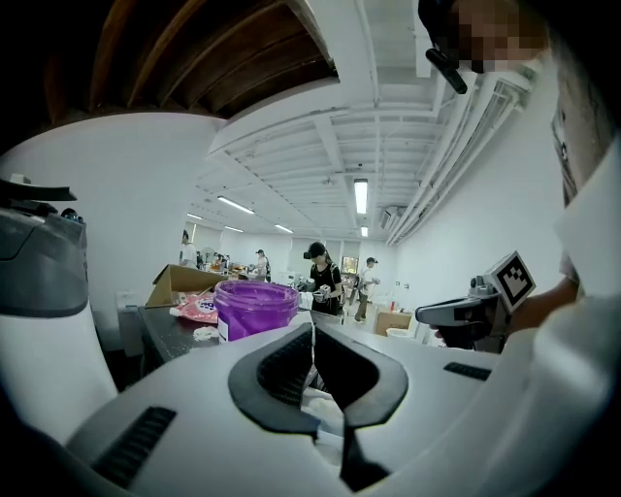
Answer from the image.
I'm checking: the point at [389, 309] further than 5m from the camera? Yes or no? no
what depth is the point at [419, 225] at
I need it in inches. 107.7
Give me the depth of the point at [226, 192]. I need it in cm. 317.6
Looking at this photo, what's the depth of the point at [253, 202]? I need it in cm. 380.9
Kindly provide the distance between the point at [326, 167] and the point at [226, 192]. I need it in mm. 2522
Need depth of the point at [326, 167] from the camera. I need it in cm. 215.9
